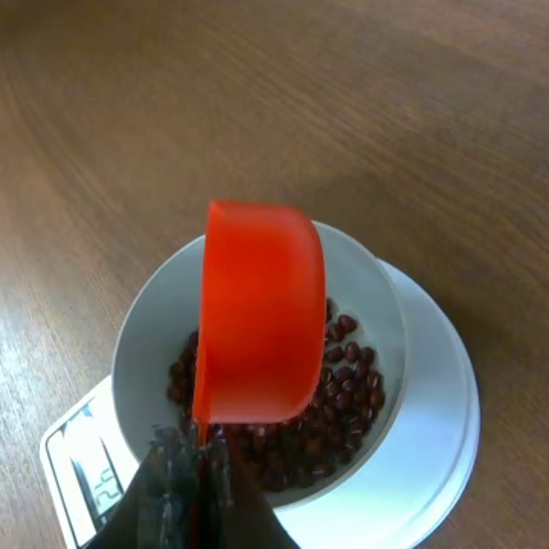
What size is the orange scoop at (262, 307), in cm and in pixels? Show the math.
Actual size ≈ 4.8 cm
Endpoints: (254, 422), (271, 204)
Size in the image = √((271 − 254)² + (422 − 204)²) = 219 px
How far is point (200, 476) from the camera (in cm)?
7.9
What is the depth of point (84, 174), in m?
0.43
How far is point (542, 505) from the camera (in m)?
0.20
